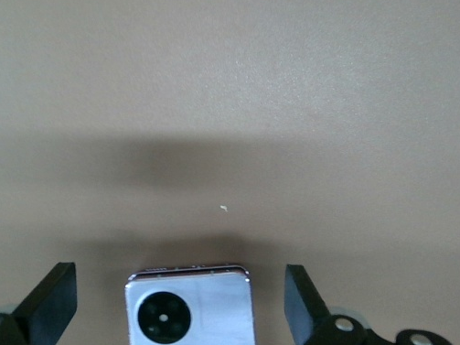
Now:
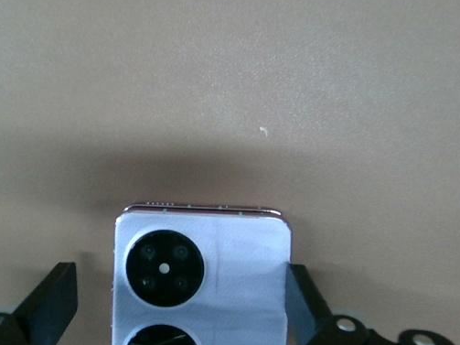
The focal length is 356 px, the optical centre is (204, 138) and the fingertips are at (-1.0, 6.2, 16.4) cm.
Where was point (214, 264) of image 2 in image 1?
[198, 311]
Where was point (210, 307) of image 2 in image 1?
[199, 340]
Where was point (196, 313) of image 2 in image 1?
out of view
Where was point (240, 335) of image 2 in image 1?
out of view
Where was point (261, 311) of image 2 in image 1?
[235, 339]
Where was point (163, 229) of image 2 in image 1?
[159, 291]
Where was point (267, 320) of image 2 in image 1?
[240, 344]
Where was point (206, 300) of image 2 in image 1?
[195, 336]
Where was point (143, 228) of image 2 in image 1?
[145, 292]
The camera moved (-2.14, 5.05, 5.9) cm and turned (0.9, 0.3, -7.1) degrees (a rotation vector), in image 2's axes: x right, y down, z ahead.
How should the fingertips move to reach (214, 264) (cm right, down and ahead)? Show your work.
Same point in image 1: (198, 311)
Lens distortion: small
Without the rotation = (198, 311) rotated by (-0.9, -0.3, 7.1) degrees = (174, 316)
Disparity in y = 316 - 264 = 52 px
Pixels from centre = 316 - 138 = 178 px
Depth = (focal length · move down - pixels from centre · move ahead) / disparity = (356 · 5.05 - 178 · 5.9) / 52 = (1797.8 - 1050.2) / 52 = 747.6 / 52 = 14.4 cm
Right of the camera = (x - centre x) · depth / focal length = (214 - 204) · 14.4 / 356 = 0.4 cm
Down from the camera = (y - centre y) · depth / focal length = (264 - 138) · 14.4 / 356 = 5.1 cm
From the fingertips = (right, down, depth) - fingertips = (0.4, 5.1, 14.4) - (-1.0, 6.2, 16.4) = (1.4, -1.1, -2.0) cm
Is that point where the fingertips would close? maybe
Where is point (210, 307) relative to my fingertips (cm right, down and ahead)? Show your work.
Same point in image 1: (199, 340)
Lens distortion: small
Without the rotation = (199, 340) rotated by (-0.9, -0.3, 7.1) degrees = (172, 345)
Disparity in x = 172 - 210 = -38 px
Pixels from centre = 172 - 204 = -32 px
Depth = (focal length · move right - pixels from centre · move ahead) / disparity = (356 · (-2.14) - (-32) · 5.9) / (-38) = (-761.84 - (-188.8)) / (-38) = -573.04 / (-38) = 15.1 cm
Right of the camera = (x - centre x) · depth / focal length = (210 - 204) · 15.1 / 356 = 0.3 cm
Down from the camera = (y - centre y) · depth / focal length = (307 - 138) · 15.1 / 356 = 7.2 cm
From the fingertips = (right, down, depth) - fingertips = (0.3, 7.2, 15.1) - (-1.0, 6.2, 16.4) = (1.3, 1.0, -1.3) cm
Is that point where the fingertips would close? yes
